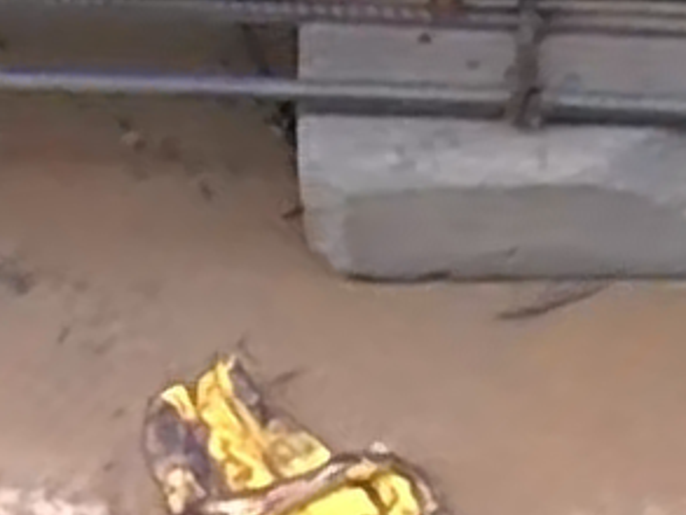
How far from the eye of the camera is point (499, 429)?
0.65 m

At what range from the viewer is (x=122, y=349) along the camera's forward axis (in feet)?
2.23

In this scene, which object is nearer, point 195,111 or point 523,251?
point 523,251

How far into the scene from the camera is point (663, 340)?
670 mm

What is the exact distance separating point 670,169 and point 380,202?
11.2 centimetres

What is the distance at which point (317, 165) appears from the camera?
0.64 m

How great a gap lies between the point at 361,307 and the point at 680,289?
0.13 m

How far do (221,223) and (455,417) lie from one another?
13.4 cm

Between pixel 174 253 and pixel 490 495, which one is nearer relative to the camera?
pixel 490 495

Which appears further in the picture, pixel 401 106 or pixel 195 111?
pixel 195 111

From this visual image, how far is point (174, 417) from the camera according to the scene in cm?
65.3

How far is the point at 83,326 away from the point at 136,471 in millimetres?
74

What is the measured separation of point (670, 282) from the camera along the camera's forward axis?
678mm

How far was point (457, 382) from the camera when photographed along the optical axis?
66.5 cm

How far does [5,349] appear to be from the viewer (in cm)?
68.0

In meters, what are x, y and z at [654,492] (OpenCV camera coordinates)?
(0.120, 0.091, 0.636)

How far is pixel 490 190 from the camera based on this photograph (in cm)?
62.8

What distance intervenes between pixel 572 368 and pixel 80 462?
20.0 cm

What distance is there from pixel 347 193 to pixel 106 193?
135 millimetres

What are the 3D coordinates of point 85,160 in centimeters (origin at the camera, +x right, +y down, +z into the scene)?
(-11.4, -4.3, 73.0)

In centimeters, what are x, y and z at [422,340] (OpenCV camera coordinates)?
(3.3, 3.4, 67.5)
